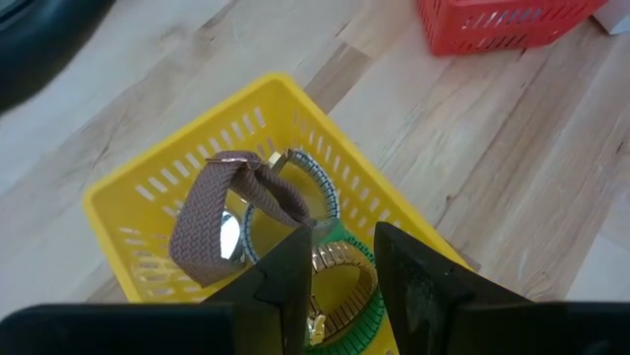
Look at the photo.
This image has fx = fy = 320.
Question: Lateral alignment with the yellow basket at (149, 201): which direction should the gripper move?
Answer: left

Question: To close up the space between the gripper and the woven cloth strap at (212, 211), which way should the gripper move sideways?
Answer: left

